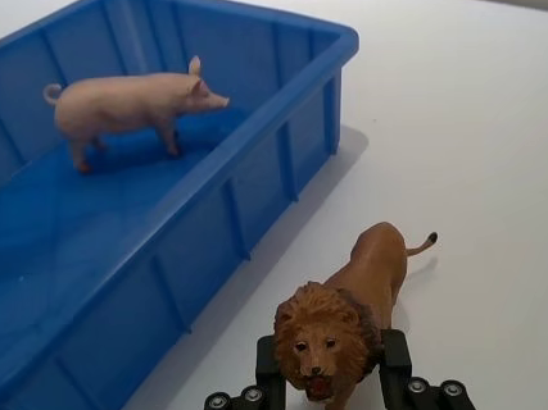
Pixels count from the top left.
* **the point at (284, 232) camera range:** 26.3 cm
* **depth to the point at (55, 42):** 31.0 cm
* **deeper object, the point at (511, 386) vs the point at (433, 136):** the point at (433, 136)
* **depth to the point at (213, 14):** 30.5 cm
